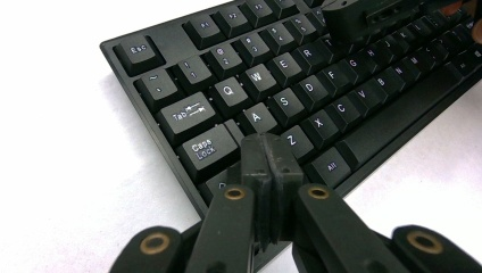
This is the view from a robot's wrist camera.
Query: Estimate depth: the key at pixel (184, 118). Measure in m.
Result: It's 0.111 metres away.
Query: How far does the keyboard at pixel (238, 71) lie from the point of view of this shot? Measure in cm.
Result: It's about 13.0 centimetres away.
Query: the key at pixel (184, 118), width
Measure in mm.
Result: It's about 17 millimetres across.
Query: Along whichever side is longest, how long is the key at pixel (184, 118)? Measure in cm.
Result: That's around 2.4 centimetres.
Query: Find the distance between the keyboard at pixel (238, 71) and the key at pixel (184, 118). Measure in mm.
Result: Close to 40 millimetres.
